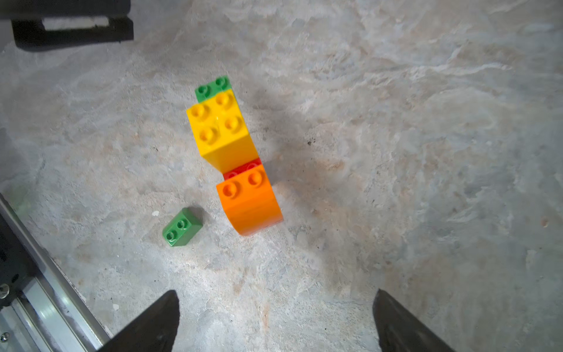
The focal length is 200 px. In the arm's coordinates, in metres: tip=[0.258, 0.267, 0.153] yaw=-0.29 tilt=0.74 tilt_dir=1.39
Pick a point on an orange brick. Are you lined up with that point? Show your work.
Orange brick: at (249, 202)
Where the gripper would land if lowered straight down: (285, 268)
Error right in the picture ≈ -0.017 m
Error up in the picture ≈ 0.047 m
Picture right, in the arm's axes = (cos(yaw), sin(yaw)) = (cos(-0.29), sin(-0.29)) = (0.958, -0.286)
Picture up, in the arm's axes = (-sin(yaw), cos(yaw)) = (0.286, 0.958)
Move = error right · picture right + error up · picture up = -0.017 · (0.958, -0.286) + 0.047 · (0.286, 0.958) = (-0.003, 0.050) m
New position = tip + move = (0.258, 0.267) + (-0.003, 0.050) = (0.255, 0.317) m
Distance to move = √((-0.003)² + 0.050²) = 0.050 m
Lined up (within 0.02 m)? 0.050 ≥ 0.02, so no
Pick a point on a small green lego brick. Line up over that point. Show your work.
Small green lego brick: at (180, 230)
Where the gripper would land if lowered straight down: (285, 268)
Error right in the picture ≈ -0.117 m
Error up in the picture ≈ 0.038 m
Picture right, in the arm's axes = (cos(yaw), sin(yaw)) = (cos(-0.29), sin(-0.29)) = (0.958, -0.286)
Picture up, in the arm's axes = (-sin(yaw), cos(yaw)) = (0.286, 0.958)
Move = error right · picture right + error up · picture up = -0.117 · (0.958, -0.286) + 0.038 · (0.286, 0.958) = (-0.101, 0.070) m
New position = tip + move = (0.258, 0.267) + (-0.101, 0.070) = (0.157, 0.337) m
Distance to move = √((-0.101)² + 0.070²) = 0.123 m
Lined up before moving (within 0.02 m)? 0.123 ≥ 0.02, so no
